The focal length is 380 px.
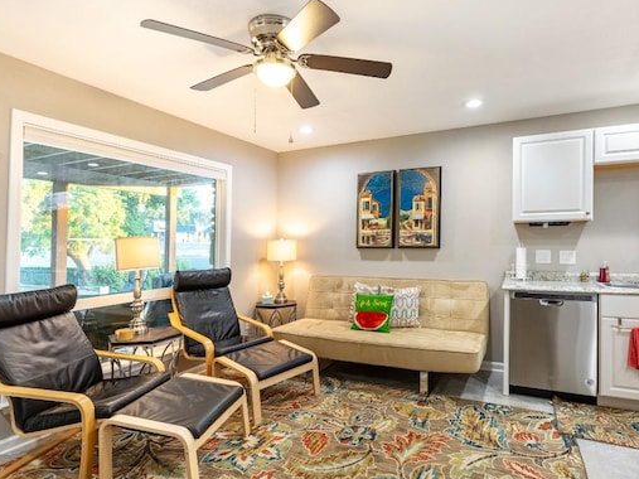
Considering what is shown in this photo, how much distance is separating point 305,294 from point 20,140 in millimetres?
3012

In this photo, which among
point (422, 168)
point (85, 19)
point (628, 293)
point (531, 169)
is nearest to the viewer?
point (85, 19)

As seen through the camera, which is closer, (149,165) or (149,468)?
(149,468)

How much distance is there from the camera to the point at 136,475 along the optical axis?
2170mm

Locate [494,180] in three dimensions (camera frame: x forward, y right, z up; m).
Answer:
(3.64, 1.75, 0.58)

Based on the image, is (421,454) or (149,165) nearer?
(421,454)

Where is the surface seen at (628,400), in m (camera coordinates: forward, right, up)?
(2.66, 2.34, -1.22)

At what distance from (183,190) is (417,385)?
294 cm

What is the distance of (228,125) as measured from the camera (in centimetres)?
391

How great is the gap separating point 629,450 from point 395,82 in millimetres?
2891

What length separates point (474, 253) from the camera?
3729 millimetres

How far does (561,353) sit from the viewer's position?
284 cm

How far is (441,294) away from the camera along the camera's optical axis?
3.72 meters

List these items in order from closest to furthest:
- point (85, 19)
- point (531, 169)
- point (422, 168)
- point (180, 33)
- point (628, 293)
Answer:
point (180, 33) < point (85, 19) < point (628, 293) < point (531, 169) < point (422, 168)

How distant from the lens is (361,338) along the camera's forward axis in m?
3.31

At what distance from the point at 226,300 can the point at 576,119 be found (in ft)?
12.0

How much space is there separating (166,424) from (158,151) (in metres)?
2.37

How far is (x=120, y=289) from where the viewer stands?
3.28 meters

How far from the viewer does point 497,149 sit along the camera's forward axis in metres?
3.63

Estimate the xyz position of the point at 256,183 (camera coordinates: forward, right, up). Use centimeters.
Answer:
(461, -74, 67)

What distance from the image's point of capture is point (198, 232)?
4057 mm

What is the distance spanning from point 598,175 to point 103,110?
418 centimetres

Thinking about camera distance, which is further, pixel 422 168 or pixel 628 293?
pixel 422 168
